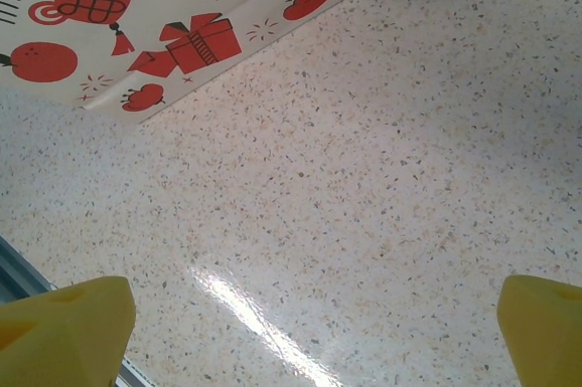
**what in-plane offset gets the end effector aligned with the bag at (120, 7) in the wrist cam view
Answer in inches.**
4 to the left; 2 up

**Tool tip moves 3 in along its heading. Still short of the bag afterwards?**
yes

